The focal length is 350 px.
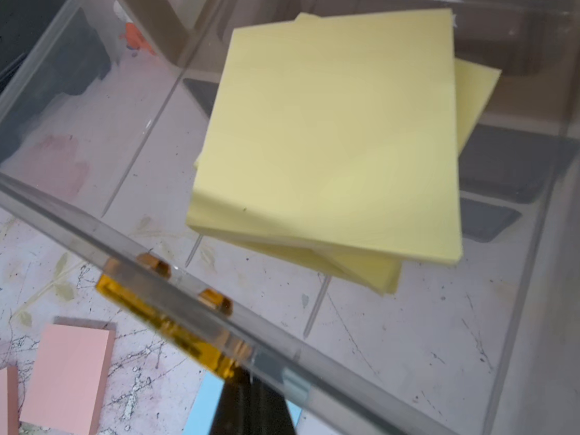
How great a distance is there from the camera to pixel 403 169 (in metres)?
0.104

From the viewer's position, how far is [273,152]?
0.113m

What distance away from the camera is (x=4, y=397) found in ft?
1.001

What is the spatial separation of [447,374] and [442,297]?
0.157 feet

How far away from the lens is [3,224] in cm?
37.8

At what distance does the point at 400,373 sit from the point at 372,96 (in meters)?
0.214

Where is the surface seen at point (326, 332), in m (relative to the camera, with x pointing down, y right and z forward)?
(0.082, 0.026, 0.285)

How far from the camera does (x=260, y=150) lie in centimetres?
11.4

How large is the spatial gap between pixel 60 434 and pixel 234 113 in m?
0.331

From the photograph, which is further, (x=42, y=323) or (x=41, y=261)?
(x=41, y=261)

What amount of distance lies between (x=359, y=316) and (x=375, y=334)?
1.5cm

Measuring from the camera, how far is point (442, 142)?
104mm

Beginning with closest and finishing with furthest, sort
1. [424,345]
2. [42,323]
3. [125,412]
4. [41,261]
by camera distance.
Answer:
1. [424,345]
2. [125,412]
3. [42,323]
4. [41,261]

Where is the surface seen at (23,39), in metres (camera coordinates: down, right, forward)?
(-0.204, -0.328, 0.372)

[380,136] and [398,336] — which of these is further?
[398,336]

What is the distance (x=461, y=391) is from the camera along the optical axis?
26.1 cm

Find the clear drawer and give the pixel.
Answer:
[75, 217]

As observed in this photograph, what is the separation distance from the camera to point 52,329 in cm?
31.7
